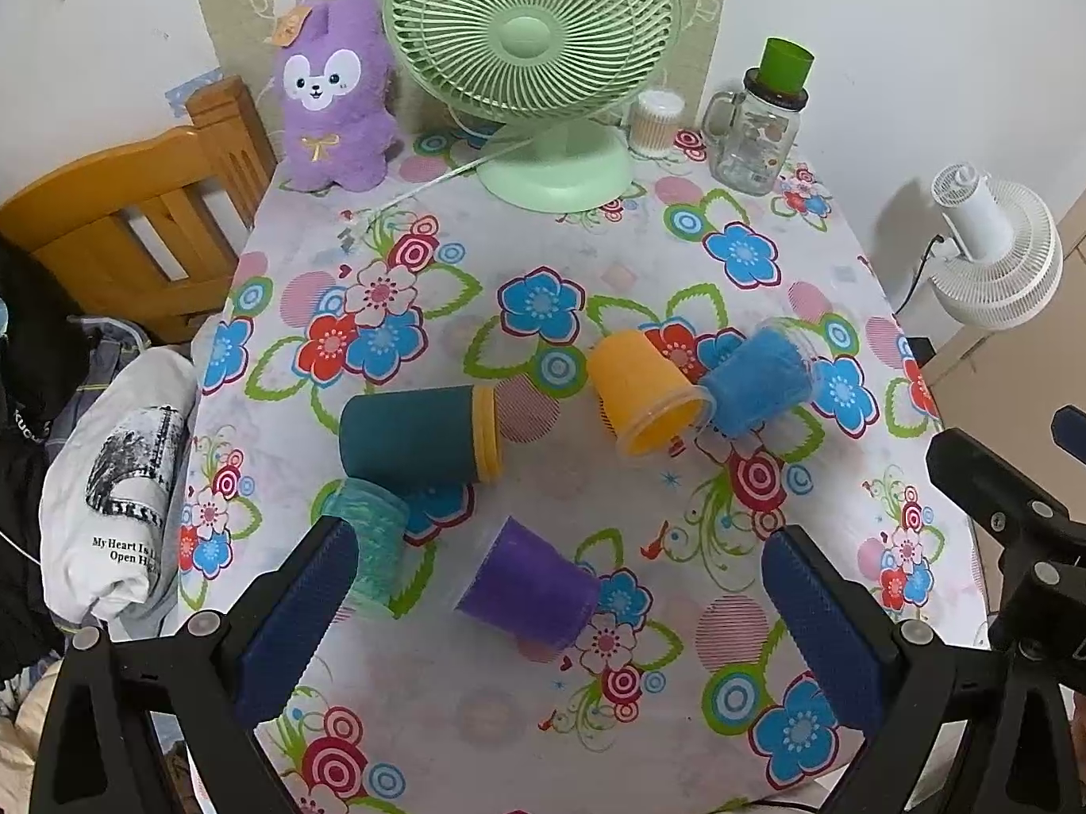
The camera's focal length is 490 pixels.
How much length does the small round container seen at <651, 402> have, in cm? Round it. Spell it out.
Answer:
nine centimetres
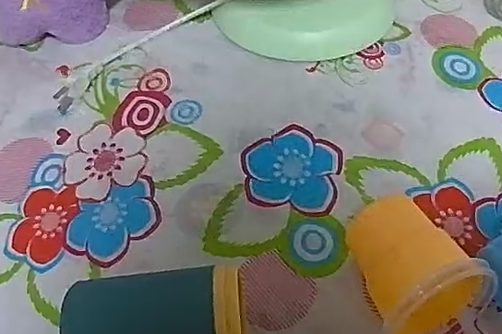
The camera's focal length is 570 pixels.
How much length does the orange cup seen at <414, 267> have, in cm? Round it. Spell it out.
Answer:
nine centimetres
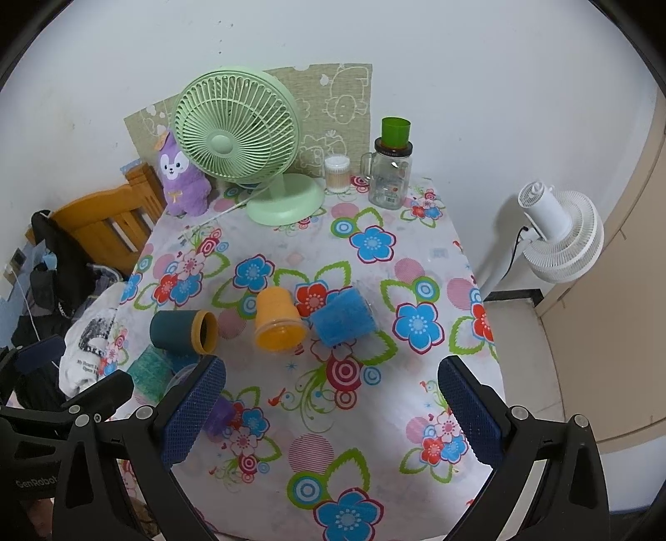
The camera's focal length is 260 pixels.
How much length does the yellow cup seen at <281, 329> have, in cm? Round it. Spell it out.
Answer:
nine centimetres
